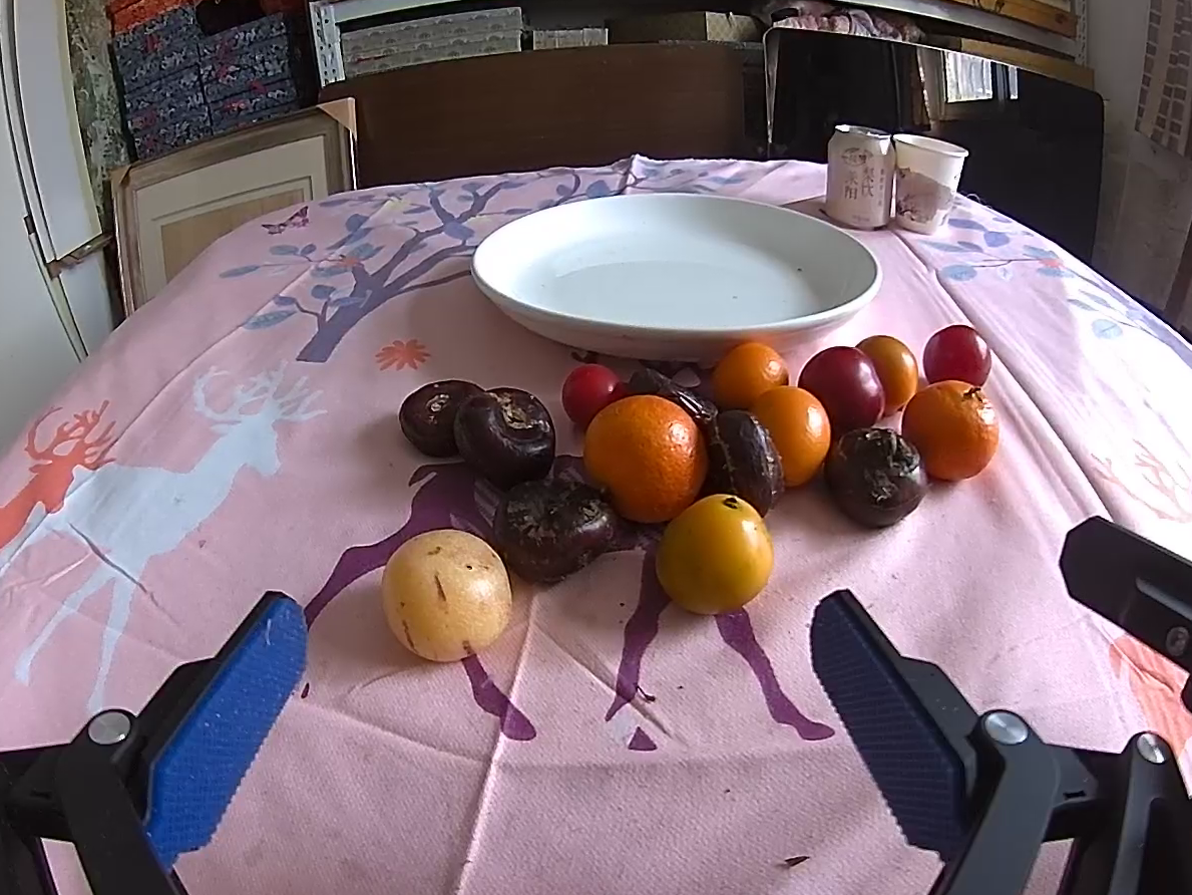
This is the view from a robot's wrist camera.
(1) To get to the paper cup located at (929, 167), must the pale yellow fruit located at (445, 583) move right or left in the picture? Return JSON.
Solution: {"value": "right"}
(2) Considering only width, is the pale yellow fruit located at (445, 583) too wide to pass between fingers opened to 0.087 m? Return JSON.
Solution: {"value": false}
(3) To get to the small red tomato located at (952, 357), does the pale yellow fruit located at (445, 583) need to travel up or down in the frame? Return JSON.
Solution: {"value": "up"}
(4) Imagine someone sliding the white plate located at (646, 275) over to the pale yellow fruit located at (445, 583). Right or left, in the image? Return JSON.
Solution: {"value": "left"}
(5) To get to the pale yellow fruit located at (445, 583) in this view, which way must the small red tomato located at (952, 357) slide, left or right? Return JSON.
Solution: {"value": "left"}
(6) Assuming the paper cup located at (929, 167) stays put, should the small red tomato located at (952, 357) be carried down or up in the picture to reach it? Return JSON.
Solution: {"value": "up"}
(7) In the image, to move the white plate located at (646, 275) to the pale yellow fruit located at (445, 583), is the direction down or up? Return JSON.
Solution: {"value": "down"}
